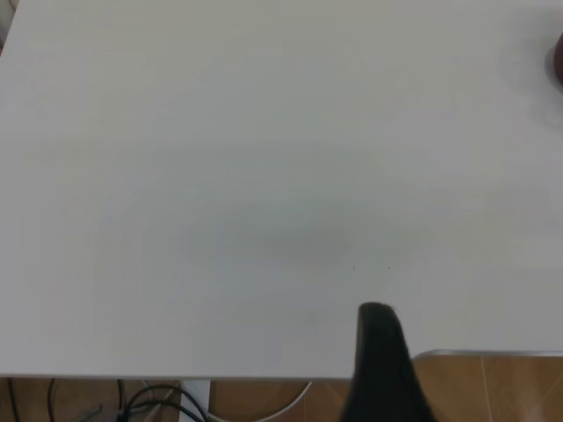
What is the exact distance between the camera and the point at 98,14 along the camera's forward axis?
629 mm

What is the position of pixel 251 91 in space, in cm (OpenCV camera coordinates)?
(-3.9, -13.5, 57.9)

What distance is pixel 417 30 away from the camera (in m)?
0.614

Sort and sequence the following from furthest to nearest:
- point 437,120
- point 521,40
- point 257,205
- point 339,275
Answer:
1. point 521,40
2. point 437,120
3. point 257,205
4. point 339,275

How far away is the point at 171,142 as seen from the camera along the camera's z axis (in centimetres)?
55.2

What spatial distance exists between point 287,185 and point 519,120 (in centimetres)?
25.0

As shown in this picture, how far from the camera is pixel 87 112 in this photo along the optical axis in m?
0.569

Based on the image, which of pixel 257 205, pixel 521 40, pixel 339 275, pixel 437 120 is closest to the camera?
pixel 339 275

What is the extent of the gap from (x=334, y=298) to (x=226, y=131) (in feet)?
0.683

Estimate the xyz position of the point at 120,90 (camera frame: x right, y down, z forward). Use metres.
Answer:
(-0.178, -0.136, 0.581)

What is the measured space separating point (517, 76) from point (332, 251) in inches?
11.36

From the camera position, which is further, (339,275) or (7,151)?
(7,151)

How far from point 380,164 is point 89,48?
349 mm

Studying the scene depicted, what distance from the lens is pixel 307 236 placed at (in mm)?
506

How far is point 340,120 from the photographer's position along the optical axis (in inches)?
22.12

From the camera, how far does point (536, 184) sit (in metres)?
0.527

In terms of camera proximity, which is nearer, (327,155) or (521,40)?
(327,155)

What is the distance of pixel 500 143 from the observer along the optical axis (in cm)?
54.7

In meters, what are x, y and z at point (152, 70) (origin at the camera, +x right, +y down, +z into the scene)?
(-0.147, -0.161, 0.593)

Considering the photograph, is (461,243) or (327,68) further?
(327,68)

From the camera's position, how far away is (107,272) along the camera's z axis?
1.614 feet

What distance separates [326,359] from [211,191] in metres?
0.195

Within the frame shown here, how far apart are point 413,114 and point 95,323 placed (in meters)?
0.371
